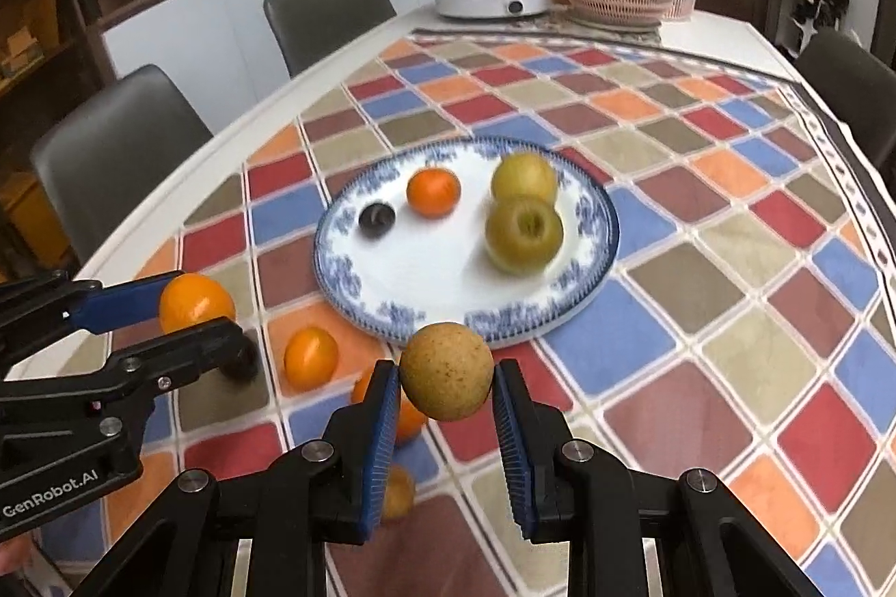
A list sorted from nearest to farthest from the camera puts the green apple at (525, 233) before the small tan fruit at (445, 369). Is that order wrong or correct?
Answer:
Wrong.
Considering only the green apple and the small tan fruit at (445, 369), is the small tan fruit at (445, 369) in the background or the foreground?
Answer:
The foreground.
